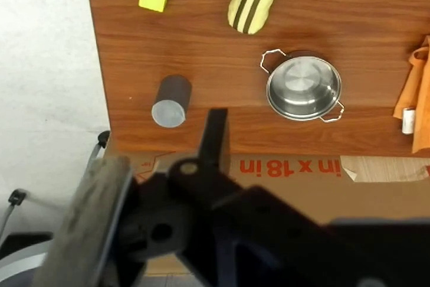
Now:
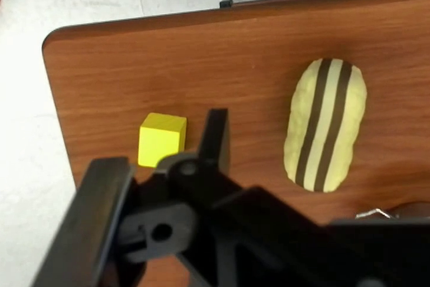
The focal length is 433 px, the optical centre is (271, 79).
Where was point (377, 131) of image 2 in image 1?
[286, 5]
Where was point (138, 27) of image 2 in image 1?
out of view
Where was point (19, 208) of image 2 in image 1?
out of view
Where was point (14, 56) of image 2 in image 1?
out of view
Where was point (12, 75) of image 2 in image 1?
out of view
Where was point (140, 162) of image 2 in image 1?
[140, 4]
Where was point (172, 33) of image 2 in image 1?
out of view
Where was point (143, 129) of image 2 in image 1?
out of view
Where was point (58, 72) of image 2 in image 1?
out of view
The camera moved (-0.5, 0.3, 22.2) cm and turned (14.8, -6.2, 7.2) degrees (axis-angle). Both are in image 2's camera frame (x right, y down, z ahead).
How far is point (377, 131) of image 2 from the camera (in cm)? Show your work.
Same point in image 1: (286, 5)
Lens distortion: small
With the camera's turn undone = (286, 5) rotated by (-14.8, 6.2, -7.2) degrees = (331, 113)
Parallax in x = 331 - 377 = -46 px
Pixels from centre = 331 - 271 = 60 px
Depth = (focal length × move right - pixels from centre × move ahead) / parallax = (433 × (-0.5) - 60 × 22.2) / (-46) = (-216.5 - 1332) / (-46) = -1548.5 / (-46) = 33.7 cm
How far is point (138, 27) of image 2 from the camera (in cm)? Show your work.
Same point in image 1: out of view, so can't triangulate
Depth ≈ 32.6 cm
